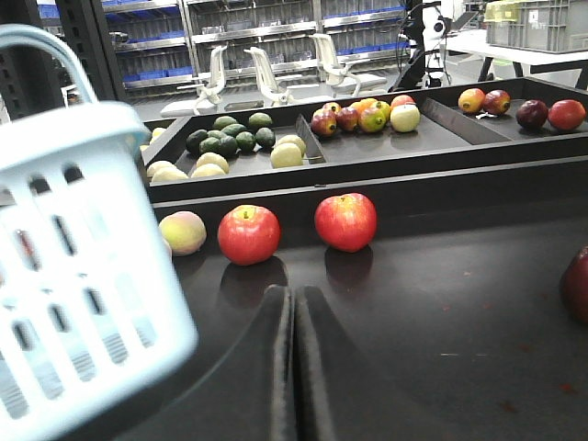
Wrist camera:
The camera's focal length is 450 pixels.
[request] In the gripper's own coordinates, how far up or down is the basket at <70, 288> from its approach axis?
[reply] 7.3 centimetres down
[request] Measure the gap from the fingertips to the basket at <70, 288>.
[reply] 20.4 centimetres
